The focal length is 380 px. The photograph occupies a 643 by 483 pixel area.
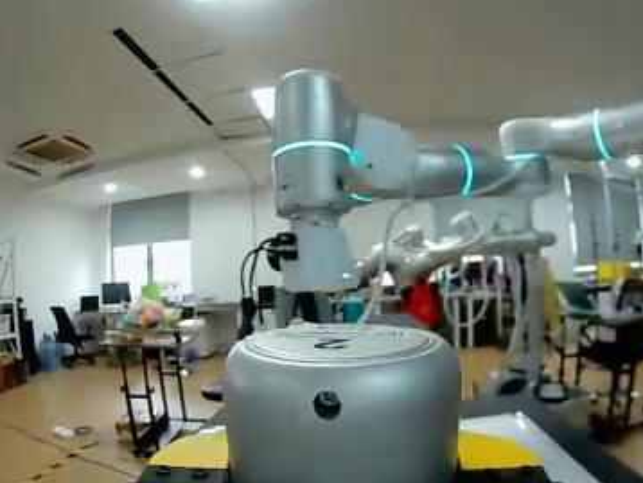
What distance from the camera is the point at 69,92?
2.400 meters

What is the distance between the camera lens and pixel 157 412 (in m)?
2.447

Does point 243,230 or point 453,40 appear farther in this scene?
point 243,230

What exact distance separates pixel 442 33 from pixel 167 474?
279.9 centimetres

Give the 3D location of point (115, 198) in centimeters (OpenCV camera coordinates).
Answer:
(-304.2, -67.8, 502.4)

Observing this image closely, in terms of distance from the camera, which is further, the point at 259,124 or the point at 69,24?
the point at 259,124

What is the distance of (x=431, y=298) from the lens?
422.2 cm

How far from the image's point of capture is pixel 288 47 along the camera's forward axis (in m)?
2.452

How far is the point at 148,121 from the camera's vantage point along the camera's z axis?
3.290 metres

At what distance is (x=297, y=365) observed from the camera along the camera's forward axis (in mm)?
67

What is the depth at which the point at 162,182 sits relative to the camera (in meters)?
4.810

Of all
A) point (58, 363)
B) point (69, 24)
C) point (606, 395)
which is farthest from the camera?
point (58, 363)

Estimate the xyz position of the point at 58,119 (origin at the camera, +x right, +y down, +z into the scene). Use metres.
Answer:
(-2.436, -1.163, 2.765)

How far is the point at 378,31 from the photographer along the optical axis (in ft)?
7.495

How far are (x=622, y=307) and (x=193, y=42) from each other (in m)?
3.508

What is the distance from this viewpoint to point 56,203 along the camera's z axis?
4.499 metres

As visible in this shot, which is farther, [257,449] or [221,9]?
[221,9]

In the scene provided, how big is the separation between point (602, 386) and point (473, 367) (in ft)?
4.339

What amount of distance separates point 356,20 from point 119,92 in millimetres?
1932

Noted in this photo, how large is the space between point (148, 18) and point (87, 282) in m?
4.361

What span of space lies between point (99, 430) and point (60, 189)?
3.521m

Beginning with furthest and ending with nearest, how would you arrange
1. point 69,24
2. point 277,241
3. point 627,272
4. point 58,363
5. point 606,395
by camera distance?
point 58,363
point 627,272
point 606,395
point 69,24
point 277,241

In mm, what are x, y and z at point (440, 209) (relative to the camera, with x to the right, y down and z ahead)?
(1499, -422, 4633)
